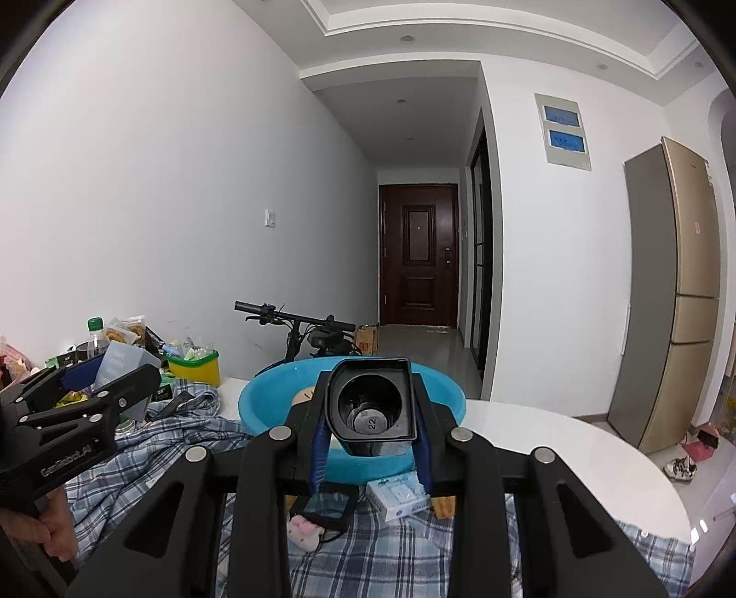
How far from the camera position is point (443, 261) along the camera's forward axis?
405.9 centimetres

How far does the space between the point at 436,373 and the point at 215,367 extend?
1.642 ft

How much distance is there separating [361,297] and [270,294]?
1.93 m

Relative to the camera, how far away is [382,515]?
0.850ft

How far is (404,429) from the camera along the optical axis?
85 millimetres

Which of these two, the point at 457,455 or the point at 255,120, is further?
the point at 255,120

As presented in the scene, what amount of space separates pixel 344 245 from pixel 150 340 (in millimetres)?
2219

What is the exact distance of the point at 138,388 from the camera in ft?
0.41

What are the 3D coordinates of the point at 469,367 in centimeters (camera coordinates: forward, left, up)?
(263.7, -102.1, -59.6)

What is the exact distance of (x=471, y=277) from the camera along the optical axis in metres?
3.19

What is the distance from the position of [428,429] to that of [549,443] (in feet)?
1.54

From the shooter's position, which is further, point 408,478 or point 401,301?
point 401,301

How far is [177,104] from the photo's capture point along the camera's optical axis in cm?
67.1

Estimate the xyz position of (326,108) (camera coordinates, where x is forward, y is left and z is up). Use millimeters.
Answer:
(2012, 349, 1741)

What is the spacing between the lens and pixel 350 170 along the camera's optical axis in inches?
108.64

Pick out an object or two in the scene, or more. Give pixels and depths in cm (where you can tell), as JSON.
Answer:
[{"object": "bicycle", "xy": [303, 335]}, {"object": "black square cup", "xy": [371, 406], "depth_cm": 10.4}, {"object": "white box", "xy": [397, 492], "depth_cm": 28.3}, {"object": "round white table", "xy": [574, 451], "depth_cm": 33.6}]

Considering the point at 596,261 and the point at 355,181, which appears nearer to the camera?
the point at 596,261

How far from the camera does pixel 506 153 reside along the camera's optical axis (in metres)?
1.30
